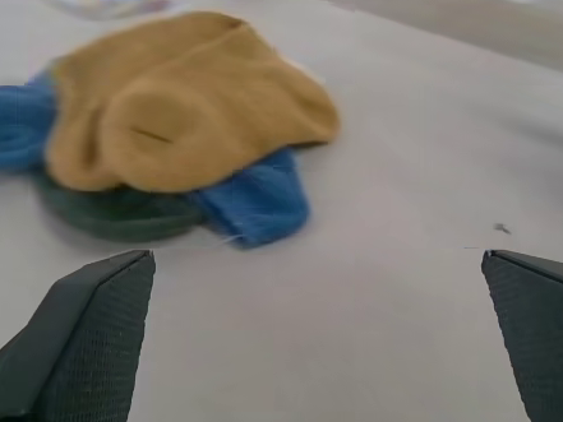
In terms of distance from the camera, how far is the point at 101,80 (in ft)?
0.907

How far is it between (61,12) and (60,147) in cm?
32.4

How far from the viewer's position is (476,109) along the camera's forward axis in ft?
1.250

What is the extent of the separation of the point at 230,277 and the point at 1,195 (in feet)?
0.438

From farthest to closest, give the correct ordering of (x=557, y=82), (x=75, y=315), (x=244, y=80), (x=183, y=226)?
(x=557, y=82) → (x=244, y=80) → (x=183, y=226) → (x=75, y=315)

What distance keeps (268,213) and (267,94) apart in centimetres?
9.2

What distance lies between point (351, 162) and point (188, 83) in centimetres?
10.7

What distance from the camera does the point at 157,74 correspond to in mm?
276

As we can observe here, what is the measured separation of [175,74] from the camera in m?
0.280

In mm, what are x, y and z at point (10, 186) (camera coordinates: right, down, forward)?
(-145, -13, 265)

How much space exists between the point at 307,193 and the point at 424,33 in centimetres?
33.0

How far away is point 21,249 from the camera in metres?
0.226

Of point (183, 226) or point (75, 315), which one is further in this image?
point (183, 226)

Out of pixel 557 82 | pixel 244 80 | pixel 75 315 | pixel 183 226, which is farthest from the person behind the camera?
pixel 557 82

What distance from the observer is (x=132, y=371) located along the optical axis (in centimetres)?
8.8

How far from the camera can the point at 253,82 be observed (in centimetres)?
30.7

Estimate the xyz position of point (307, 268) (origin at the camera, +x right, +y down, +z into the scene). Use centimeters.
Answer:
(1.1, 2.6, 22.9)

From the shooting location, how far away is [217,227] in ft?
0.817

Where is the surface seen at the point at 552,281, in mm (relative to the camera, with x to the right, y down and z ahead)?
(42, 11, 78)

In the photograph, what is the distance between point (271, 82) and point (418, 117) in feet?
0.374

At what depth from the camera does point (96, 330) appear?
2.82 inches

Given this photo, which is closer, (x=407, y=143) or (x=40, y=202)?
(x=40, y=202)
